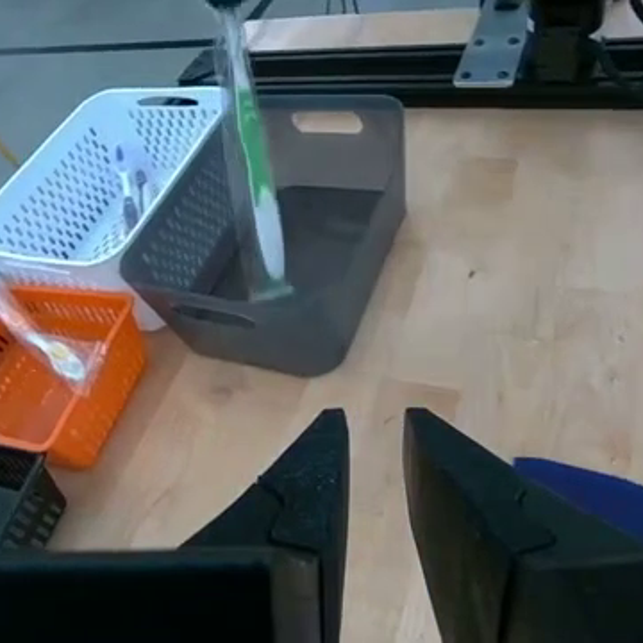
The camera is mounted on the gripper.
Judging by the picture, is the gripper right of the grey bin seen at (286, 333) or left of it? right
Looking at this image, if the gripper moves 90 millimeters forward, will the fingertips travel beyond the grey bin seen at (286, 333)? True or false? false
